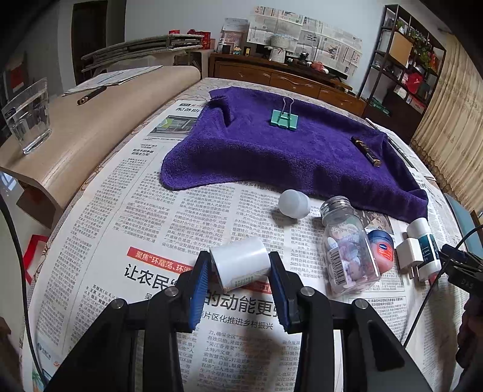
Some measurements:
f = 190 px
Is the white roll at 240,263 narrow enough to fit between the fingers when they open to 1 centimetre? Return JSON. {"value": false}
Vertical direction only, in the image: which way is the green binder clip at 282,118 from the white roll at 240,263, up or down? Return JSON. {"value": "up"}
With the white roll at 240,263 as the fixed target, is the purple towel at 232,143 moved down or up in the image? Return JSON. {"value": "down"}
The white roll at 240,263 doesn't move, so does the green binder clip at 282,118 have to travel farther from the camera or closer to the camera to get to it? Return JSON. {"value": "closer"}
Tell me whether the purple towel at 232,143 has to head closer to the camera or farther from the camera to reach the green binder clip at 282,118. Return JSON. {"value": "farther"}
